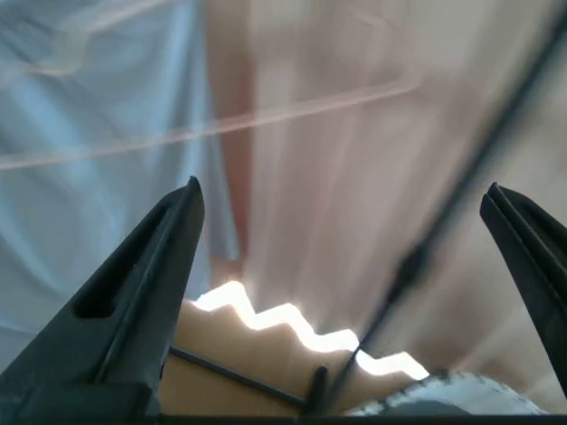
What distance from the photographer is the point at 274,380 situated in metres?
1.02

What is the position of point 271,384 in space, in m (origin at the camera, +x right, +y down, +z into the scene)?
(-0.031, 0.454, 1.013)

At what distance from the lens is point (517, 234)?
0.373ft

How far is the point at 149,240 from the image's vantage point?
0.380 ft

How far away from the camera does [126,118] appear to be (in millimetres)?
454

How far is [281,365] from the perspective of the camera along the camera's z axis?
104.1 cm

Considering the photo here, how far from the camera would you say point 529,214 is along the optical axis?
0.11 metres

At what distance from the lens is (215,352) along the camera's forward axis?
3.412 ft

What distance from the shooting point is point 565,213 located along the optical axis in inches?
24.40

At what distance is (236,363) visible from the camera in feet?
3.39
